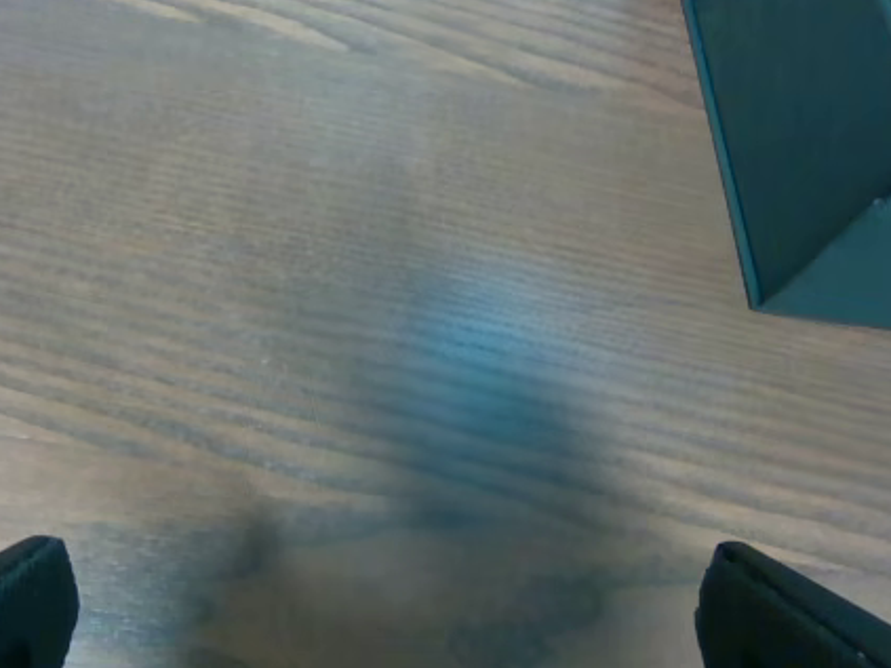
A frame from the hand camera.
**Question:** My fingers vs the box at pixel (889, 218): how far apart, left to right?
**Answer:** 14.8cm right or so.

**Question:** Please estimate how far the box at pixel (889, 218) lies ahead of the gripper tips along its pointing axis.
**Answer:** Approx. 12.1cm.

